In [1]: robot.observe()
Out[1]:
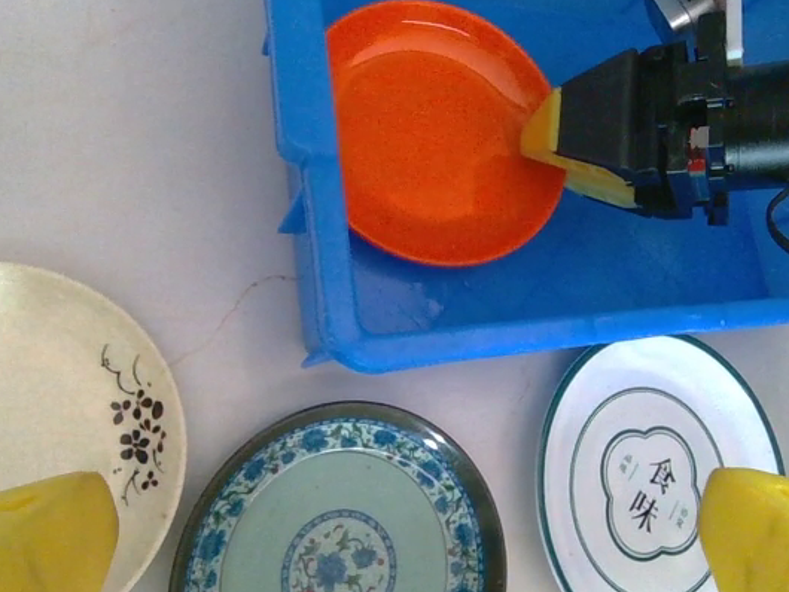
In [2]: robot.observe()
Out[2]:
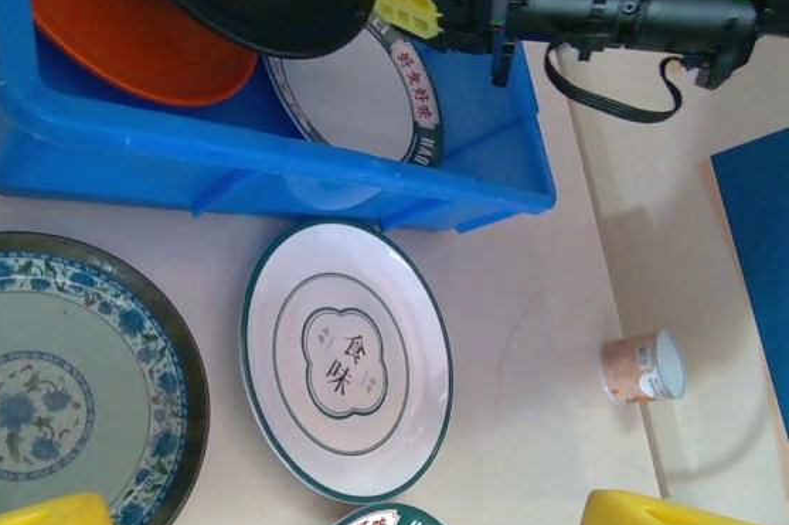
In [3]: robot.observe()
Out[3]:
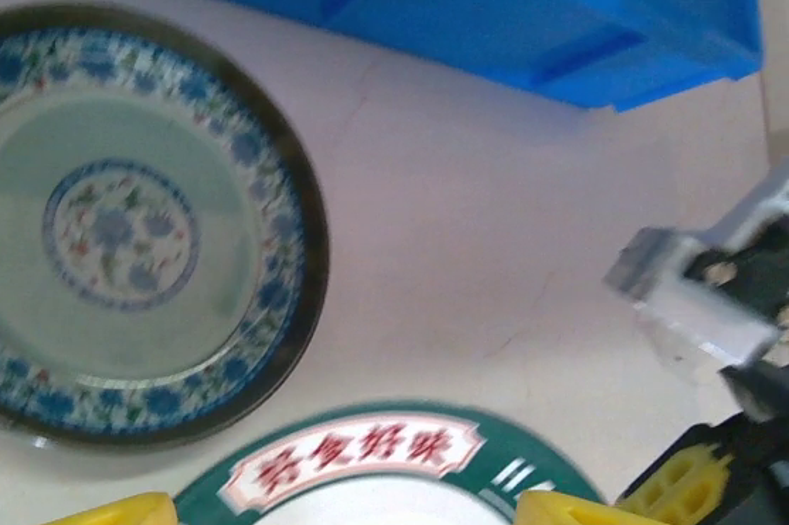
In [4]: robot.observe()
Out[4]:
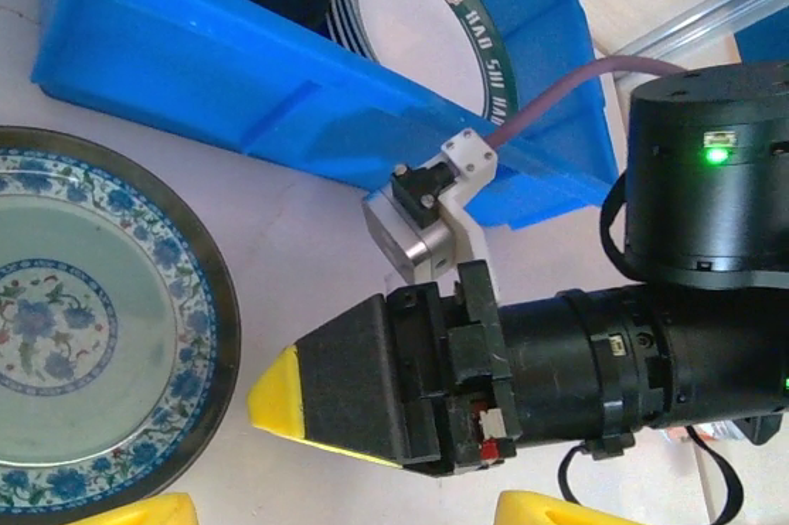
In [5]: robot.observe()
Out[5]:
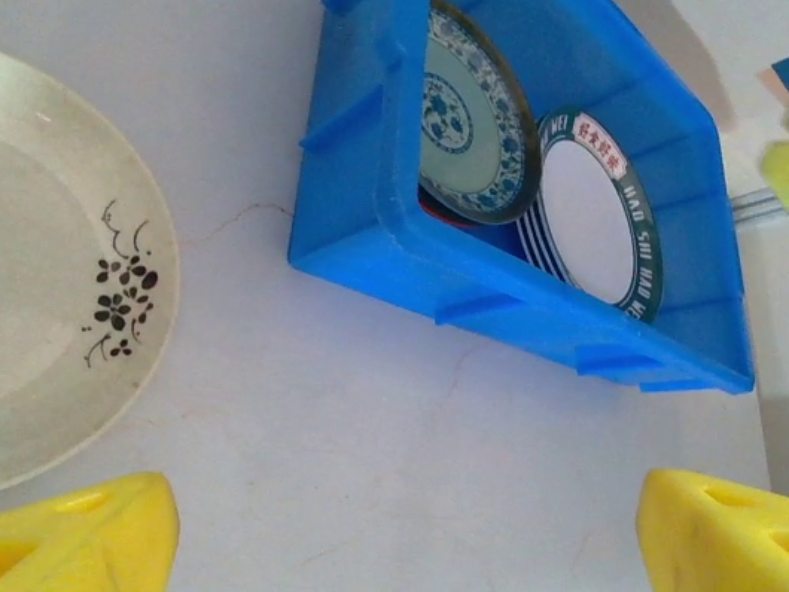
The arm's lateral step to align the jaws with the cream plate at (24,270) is 13.5 cm to the left.
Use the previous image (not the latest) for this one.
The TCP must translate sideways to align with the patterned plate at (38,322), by 11.6 cm to the left.
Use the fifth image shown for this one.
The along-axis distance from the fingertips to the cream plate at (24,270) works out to 11.8 cm.
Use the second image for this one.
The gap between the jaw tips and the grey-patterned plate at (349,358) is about 26.9 cm.
